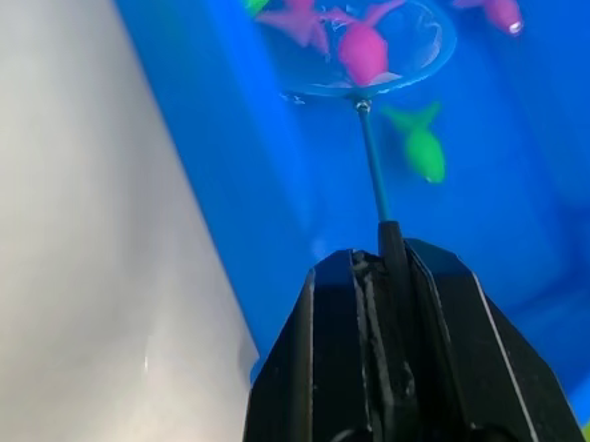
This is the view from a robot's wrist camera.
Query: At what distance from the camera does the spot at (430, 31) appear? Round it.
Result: It's 18 centimetres away.
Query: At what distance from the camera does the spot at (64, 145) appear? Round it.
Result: It's 17 centimetres away.
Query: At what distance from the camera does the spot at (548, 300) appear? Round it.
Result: It's 24 centimetres away.
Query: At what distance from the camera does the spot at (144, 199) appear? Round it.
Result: It's 18 centimetres away.
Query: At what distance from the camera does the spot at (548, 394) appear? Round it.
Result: It's 6 centimetres away.
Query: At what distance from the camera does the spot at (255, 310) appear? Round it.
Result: It's 18 centimetres away.
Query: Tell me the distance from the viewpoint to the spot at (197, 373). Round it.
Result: The spot at (197, 373) sits about 18 centimetres away.
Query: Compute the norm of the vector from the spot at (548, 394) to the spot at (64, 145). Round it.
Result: Close to 16 centimetres.
